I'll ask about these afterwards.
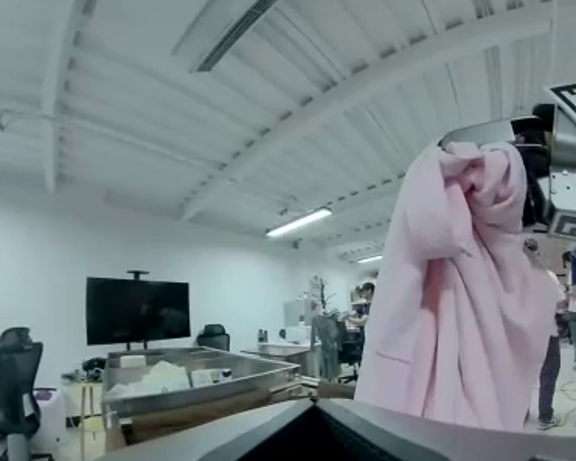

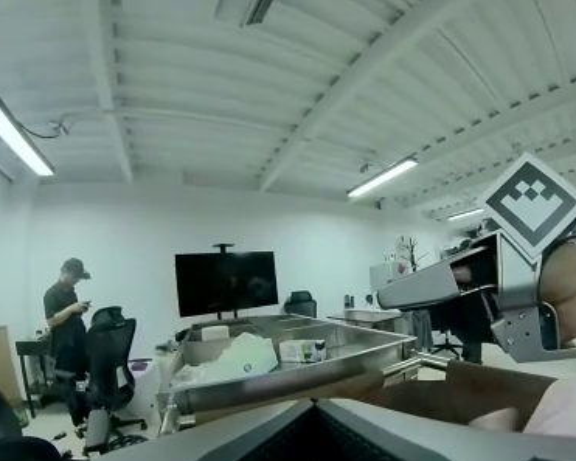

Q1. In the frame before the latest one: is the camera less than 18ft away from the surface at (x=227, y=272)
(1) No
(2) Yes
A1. (2)

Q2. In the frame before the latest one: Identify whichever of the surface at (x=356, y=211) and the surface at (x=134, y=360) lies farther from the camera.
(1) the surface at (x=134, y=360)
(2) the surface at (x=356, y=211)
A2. (2)

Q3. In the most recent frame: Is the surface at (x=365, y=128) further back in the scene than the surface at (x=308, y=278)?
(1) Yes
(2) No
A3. (2)

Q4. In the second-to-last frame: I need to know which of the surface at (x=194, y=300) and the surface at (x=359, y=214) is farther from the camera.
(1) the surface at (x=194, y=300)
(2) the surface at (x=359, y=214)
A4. (2)

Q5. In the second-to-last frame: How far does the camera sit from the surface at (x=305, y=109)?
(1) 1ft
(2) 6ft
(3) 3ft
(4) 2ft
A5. (2)

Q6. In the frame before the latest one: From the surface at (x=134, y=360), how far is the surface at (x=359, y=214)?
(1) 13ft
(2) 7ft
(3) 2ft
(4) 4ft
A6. (1)

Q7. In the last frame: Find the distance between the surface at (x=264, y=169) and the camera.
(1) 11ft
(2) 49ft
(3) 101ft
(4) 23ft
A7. (1)

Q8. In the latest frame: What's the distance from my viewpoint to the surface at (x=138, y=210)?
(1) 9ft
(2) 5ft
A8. (1)

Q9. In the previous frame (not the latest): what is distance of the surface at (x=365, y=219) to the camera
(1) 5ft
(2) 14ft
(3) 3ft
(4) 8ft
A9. (2)

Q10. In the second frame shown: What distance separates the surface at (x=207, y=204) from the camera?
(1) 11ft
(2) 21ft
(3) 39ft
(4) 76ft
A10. (1)

